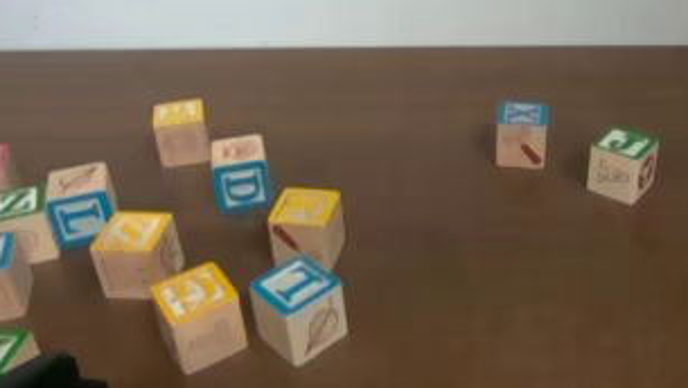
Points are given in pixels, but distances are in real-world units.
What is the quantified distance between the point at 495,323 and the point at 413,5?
33.9 cm

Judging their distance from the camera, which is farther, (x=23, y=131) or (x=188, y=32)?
(x=188, y=32)

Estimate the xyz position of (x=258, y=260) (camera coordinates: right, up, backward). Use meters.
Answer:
(-0.044, -0.034, -0.403)

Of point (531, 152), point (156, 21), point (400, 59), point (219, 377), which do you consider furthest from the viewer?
point (156, 21)

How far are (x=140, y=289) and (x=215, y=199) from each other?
8.8 centimetres

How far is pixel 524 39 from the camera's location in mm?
609

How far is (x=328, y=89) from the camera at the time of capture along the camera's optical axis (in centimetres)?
56.7

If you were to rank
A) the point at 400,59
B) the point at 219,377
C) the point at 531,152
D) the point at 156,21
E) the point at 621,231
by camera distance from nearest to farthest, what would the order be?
the point at 219,377 < the point at 621,231 < the point at 531,152 < the point at 400,59 < the point at 156,21

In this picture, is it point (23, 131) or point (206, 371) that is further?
point (23, 131)

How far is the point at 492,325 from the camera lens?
345mm

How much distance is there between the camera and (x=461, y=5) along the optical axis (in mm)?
599

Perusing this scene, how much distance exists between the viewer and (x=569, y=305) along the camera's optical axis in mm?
351

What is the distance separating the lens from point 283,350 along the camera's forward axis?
0.34m

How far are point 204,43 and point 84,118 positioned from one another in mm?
138

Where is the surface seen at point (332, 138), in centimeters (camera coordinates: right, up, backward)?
(-0.6, 3.8, -50.3)

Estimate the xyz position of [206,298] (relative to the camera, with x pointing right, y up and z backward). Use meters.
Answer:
(-0.058, -0.045, -0.333)

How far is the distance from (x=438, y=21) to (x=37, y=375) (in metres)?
0.56

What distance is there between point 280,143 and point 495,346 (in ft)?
0.75

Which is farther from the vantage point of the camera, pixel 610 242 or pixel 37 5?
pixel 37 5

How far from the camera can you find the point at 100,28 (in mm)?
655

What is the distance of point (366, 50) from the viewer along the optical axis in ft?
2.06

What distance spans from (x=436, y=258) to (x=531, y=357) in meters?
0.08

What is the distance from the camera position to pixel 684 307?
34.1 centimetres
